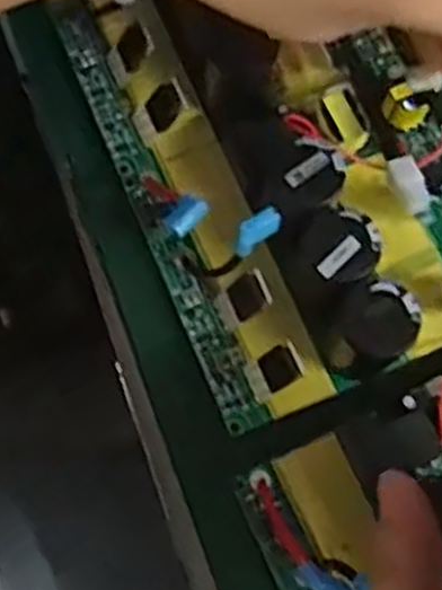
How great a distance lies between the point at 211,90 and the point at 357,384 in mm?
138

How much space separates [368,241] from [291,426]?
8.5 centimetres

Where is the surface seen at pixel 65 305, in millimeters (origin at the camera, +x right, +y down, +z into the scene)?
(-184, 11, 1061)

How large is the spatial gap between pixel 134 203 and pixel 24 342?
2.332ft

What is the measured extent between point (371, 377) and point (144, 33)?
0.17m

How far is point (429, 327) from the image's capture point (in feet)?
1.25

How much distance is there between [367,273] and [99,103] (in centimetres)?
15.0

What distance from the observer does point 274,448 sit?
1.209 ft

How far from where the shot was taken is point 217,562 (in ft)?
1.21

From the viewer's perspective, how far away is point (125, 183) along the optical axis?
39.4 centimetres

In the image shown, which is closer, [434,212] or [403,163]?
[403,163]

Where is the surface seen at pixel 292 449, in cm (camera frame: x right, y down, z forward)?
(2.9, 6.2, 36.8)

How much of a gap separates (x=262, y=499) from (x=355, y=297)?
0.301 feet

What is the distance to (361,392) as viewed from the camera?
1.224ft

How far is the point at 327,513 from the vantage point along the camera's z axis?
1.180 ft

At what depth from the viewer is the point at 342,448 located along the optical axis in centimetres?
36.6

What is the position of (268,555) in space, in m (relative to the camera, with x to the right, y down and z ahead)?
(0.019, 0.102, 0.359)

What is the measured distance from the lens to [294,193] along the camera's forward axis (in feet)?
1.11

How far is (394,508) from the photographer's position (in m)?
0.28
